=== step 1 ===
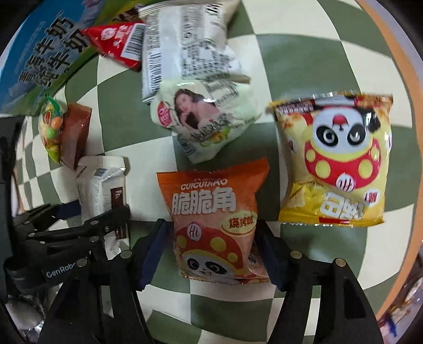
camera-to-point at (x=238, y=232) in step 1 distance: 8.9 centimetres
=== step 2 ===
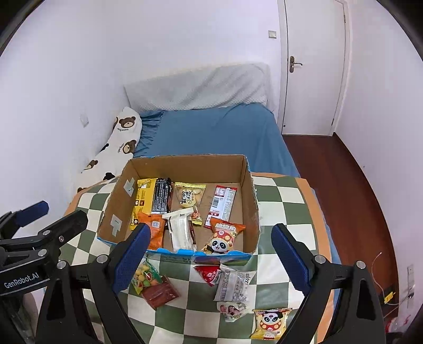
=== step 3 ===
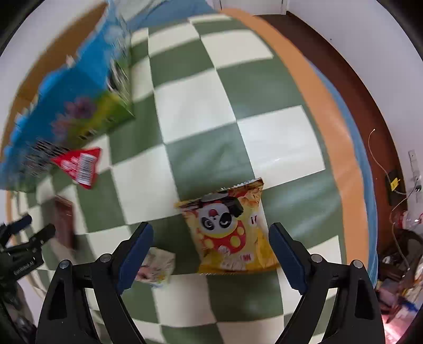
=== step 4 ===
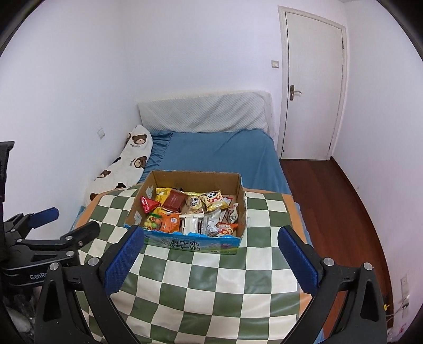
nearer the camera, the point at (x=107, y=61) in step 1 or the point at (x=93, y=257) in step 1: the point at (x=93, y=257) in step 1
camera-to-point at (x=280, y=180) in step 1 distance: 10.7 centimetres
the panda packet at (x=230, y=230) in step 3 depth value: 14.6 centimetres
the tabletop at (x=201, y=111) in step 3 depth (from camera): 17.0 centimetres
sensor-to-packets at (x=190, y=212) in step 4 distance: 52.9 centimetres
